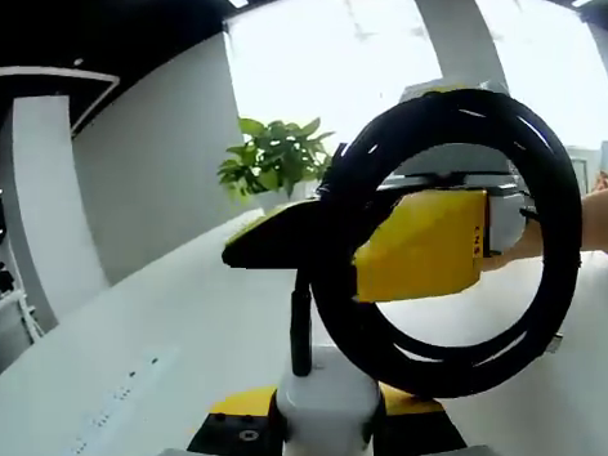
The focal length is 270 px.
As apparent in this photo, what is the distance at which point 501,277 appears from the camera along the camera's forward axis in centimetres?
25.1

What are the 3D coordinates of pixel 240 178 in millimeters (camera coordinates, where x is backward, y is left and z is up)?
(-829, 199, 157)

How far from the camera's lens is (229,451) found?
0.06 m

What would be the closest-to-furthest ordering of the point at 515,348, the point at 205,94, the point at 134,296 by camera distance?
the point at 515,348 < the point at 134,296 < the point at 205,94

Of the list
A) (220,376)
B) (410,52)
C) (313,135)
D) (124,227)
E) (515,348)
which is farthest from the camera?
(124,227)

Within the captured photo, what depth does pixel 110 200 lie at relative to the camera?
2478mm

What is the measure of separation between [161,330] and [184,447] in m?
0.22

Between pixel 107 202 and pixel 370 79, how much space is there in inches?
115.09

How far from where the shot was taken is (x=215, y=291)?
0.43 m

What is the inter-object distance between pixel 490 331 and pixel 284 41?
2537 mm

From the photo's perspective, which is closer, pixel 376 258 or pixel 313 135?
pixel 376 258

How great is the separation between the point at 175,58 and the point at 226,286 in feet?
8.86

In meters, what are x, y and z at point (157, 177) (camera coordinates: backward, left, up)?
(-2.375, 1.431, 0.533)

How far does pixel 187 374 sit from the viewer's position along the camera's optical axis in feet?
0.71

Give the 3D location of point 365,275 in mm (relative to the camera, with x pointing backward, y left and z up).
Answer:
(-75, -17, -13)

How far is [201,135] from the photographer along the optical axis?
2.25 m

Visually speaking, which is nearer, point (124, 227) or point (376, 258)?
point (376, 258)

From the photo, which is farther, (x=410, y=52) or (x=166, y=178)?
(x=166, y=178)

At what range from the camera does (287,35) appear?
6.465ft

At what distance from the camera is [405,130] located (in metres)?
0.07

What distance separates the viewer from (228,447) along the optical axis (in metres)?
0.06

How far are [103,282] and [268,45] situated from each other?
2.58 meters

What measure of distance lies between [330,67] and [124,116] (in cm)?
212.8
